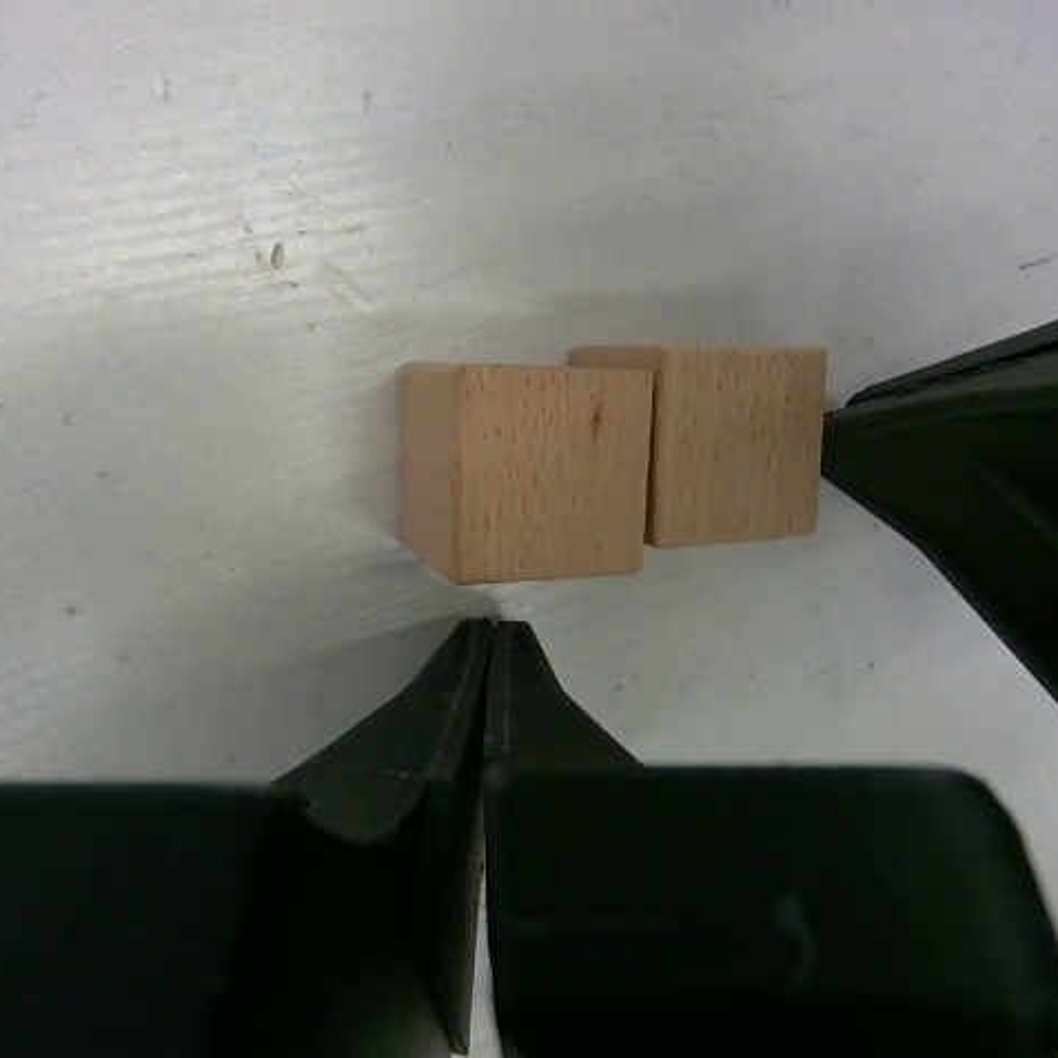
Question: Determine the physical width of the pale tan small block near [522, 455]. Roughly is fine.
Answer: 4cm

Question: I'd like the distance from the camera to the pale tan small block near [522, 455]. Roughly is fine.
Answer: 12cm

